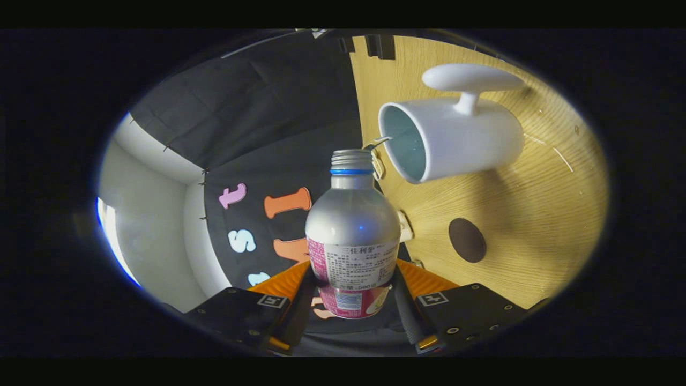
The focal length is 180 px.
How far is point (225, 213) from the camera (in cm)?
101.5
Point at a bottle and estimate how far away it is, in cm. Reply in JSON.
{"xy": [353, 223], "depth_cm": 9.3}
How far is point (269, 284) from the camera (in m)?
0.094
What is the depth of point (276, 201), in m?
0.991
